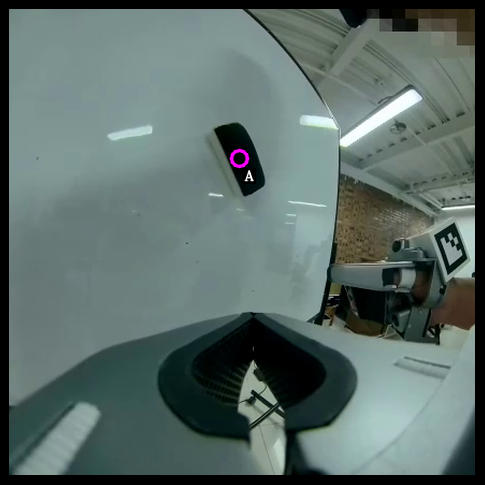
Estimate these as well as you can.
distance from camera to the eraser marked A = 9.1 in
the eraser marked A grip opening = 2.5 in
